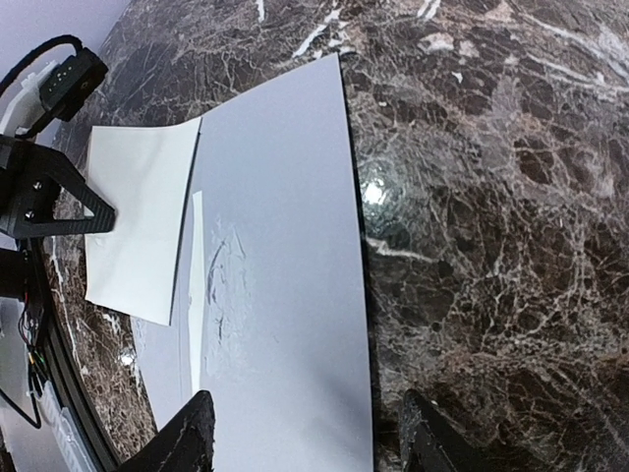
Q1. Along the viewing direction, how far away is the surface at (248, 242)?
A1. I'd estimate 159mm.

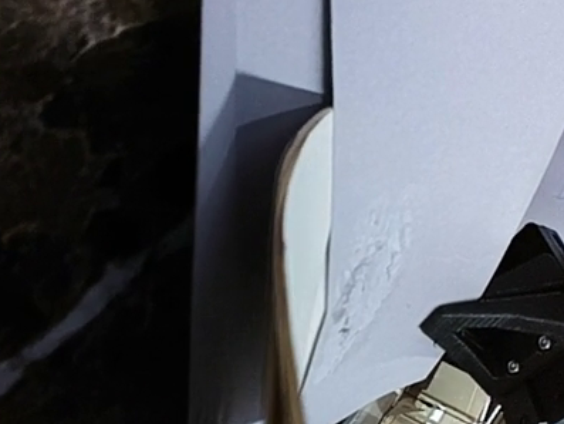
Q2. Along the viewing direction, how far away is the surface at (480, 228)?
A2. I'd estimate 162mm.

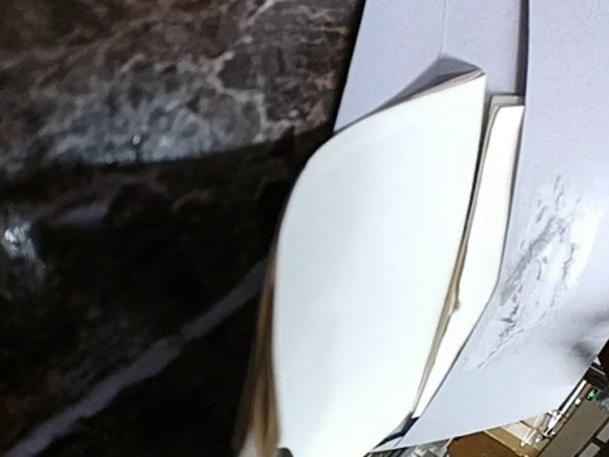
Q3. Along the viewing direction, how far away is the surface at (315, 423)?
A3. I'd estimate 109mm.

